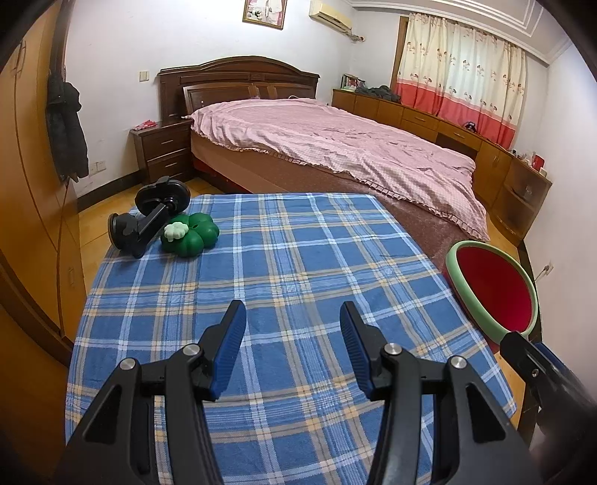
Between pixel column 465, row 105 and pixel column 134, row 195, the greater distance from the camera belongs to pixel column 465, row 105.
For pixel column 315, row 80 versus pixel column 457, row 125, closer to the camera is pixel column 457, row 125.
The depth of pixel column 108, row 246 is 106 cm.
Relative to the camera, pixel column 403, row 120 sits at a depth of 253 cm.
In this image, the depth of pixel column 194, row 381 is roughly 6 cm.
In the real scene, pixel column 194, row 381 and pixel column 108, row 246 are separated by 149 cm, point to point.
